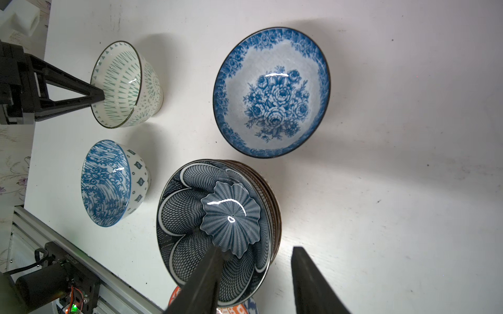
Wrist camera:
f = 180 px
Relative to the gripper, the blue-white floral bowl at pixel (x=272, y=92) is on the right.
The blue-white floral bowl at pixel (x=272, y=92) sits 21.2 centimeters from the camera.
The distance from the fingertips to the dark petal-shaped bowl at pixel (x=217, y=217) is 10.2 centimeters.
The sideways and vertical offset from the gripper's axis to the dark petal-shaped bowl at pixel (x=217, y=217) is 3.9 centimeters to the left and 5.2 centimeters down.
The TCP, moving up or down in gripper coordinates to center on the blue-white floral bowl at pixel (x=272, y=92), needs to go 5.7 centimeters up.
